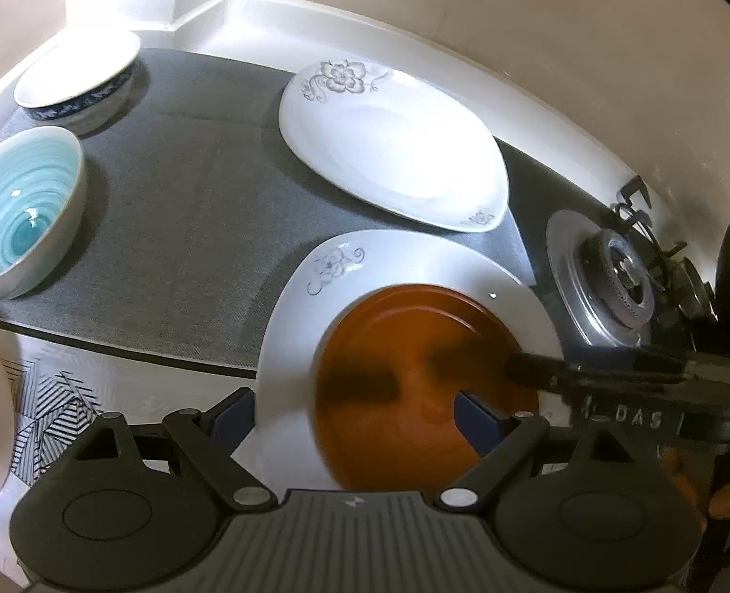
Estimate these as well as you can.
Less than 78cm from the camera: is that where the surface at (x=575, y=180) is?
yes
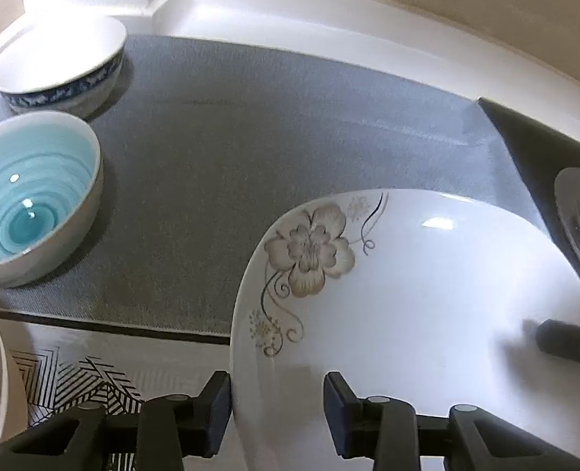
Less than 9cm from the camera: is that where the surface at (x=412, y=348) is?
no
